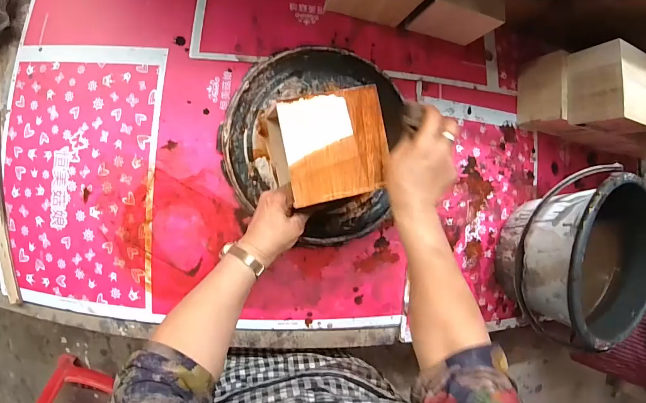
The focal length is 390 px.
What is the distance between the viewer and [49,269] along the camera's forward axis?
48.5 cm

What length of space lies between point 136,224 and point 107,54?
10.47 inches

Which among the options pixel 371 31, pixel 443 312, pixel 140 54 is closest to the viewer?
pixel 443 312

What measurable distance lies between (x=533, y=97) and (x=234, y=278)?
591mm

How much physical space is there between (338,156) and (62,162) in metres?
0.416

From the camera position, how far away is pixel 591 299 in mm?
611

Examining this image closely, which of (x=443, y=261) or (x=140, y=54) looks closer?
(x=443, y=261)

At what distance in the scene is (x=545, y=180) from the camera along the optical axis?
26.90 inches

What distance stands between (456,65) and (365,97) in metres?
0.283

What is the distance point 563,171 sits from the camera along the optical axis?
0.699 m

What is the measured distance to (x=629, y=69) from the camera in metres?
0.425

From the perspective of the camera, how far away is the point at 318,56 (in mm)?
565

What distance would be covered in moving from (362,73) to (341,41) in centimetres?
6.4

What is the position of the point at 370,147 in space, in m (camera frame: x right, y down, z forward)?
(0.057, -0.064, 0.459)

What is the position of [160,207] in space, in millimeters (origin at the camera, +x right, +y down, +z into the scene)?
(-236, 14, 532)

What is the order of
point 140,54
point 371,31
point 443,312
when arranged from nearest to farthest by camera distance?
1. point 443,312
2. point 140,54
3. point 371,31

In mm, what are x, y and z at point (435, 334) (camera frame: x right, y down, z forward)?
(117, 142, 379)

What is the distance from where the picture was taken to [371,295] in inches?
23.96

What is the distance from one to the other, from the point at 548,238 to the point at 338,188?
33.4 cm

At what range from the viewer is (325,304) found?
0.591m

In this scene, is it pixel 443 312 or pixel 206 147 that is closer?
pixel 443 312

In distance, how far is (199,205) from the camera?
54.5 cm
